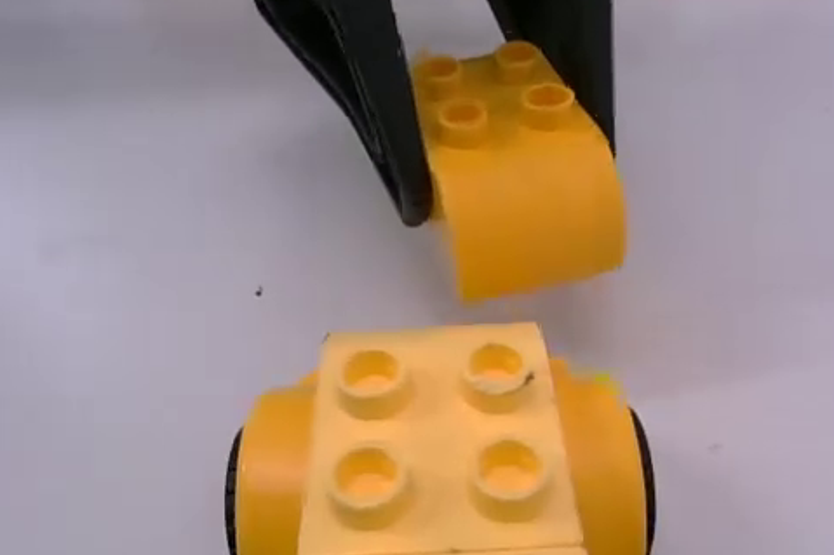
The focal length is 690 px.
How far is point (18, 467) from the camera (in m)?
0.131
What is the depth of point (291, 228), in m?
0.185
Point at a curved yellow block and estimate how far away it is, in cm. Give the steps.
Position in the image: (526, 209)
Edge pixels: (433, 182), (610, 150)
Size in the image = sqrt((610 - 433)**2 + (182 - 150)**2) = 180 px
Physical size ~ 3.3 cm
Depth = focal length * physical size / size in the image = 690 * 3.3 / 180 = 12.7 cm
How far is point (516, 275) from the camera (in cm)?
12.3
